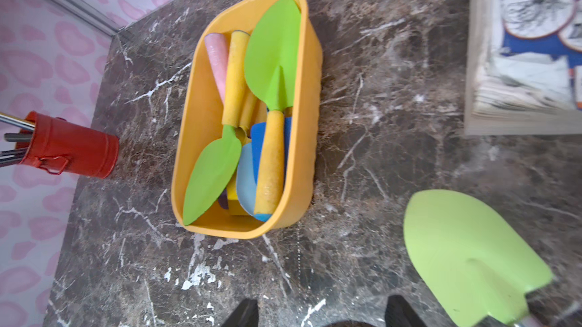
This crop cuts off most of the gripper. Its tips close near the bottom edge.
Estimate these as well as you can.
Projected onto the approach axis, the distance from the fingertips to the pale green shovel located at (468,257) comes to 7.1 centimeters.
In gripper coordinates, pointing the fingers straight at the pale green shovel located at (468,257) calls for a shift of 11.6 centimeters to the right and 3.8 centimeters down.
